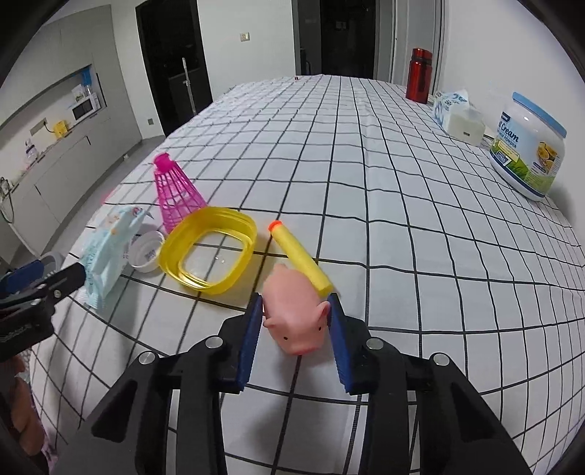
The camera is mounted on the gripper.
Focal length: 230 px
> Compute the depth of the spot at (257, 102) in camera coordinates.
45.0 cm.
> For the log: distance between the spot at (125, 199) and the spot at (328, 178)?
26.4 cm.
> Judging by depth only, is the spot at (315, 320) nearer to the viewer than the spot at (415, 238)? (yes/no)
Yes.
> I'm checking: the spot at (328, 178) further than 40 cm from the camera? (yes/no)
No.
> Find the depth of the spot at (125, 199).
23.7 cm.
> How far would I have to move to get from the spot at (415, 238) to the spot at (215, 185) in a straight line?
20.8 cm.
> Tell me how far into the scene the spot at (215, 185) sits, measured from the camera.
23.1 cm.
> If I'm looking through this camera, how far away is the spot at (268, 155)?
26.4 cm.
